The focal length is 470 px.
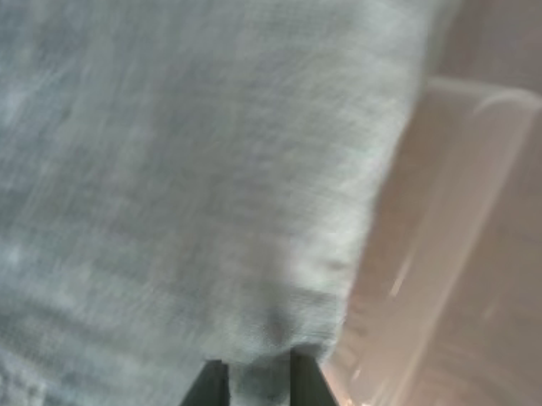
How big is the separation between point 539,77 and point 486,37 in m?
0.033

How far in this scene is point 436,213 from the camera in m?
0.227

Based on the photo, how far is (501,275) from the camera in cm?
24.2

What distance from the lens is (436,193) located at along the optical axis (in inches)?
8.85

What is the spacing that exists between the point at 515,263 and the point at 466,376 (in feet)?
0.218

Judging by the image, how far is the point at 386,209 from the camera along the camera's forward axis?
22.4 cm

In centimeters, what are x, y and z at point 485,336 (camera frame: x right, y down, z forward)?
(11.3, 7.1, 24.9)

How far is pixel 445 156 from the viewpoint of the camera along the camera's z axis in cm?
22.1

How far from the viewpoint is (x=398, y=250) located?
22.9cm

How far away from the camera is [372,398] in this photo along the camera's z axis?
0.815 ft

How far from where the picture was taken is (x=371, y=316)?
236mm

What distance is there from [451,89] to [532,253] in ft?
0.317

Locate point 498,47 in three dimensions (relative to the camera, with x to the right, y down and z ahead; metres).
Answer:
(0.100, -0.068, 0.212)

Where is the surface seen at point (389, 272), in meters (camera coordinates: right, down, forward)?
(0.058, 0.034, 0.231)

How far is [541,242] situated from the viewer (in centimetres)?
24.1
